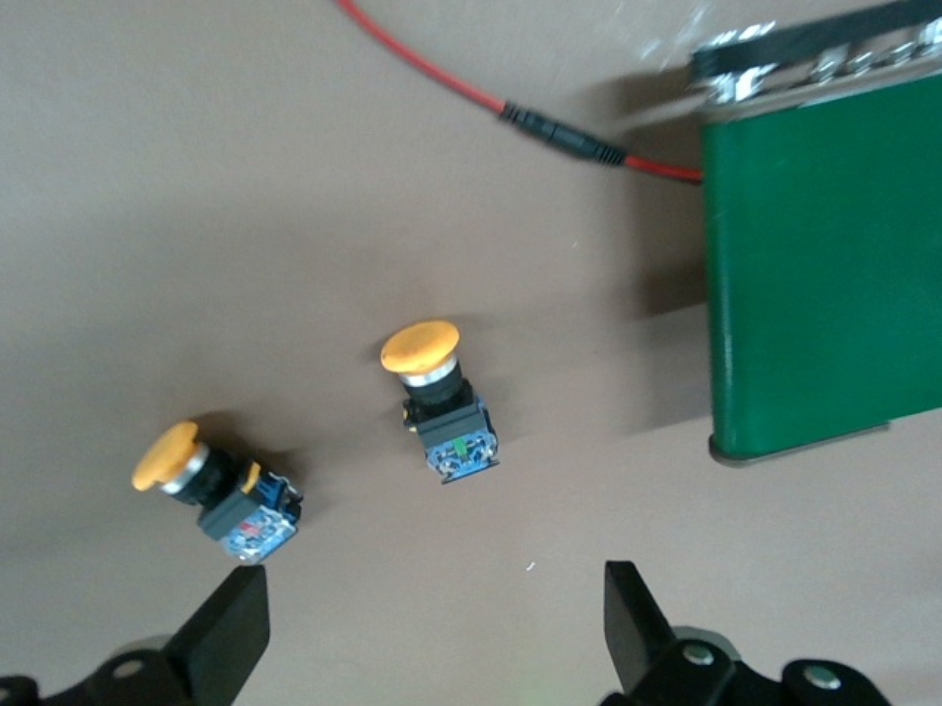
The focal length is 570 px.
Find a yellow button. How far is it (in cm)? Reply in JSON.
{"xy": [423, 344], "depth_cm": 26.9}
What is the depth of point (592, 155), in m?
0.260
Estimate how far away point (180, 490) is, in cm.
27.5
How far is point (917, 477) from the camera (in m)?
0.379
